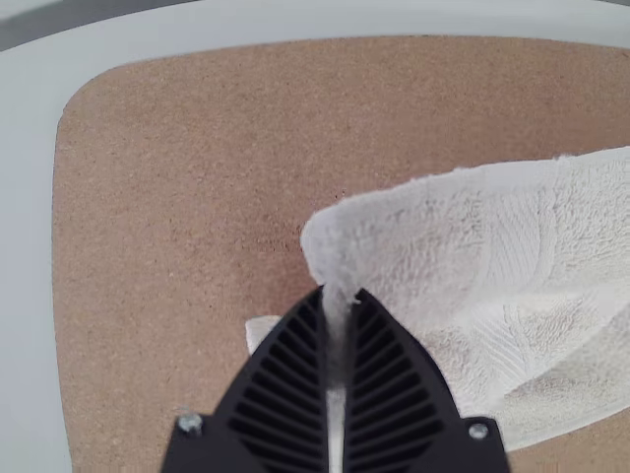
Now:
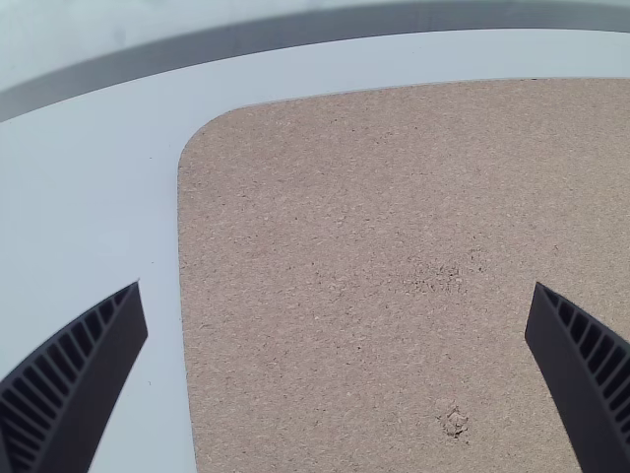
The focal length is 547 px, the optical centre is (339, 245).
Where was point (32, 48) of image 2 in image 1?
out of view
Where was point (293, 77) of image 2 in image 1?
[175, 34]
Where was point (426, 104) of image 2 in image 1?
[302, 60]
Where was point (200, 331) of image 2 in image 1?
[67, 286]
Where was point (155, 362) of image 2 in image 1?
[29, 315]
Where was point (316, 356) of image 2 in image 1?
[169, 313]
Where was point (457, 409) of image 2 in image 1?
hidden
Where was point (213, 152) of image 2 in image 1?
[91, 110]
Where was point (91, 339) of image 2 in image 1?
on the gripper
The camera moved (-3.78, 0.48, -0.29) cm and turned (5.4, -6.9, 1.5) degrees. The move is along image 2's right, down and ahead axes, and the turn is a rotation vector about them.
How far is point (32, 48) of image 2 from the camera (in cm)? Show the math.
Same point in image 1: out of view, so can't triangulate
Estimated depth ≈ 55.1 cm
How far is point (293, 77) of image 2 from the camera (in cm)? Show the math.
Same point in image 1: (175, 34)
Lens distortion: too large to triangulate
Estimated depth ≈ 31.1 cm
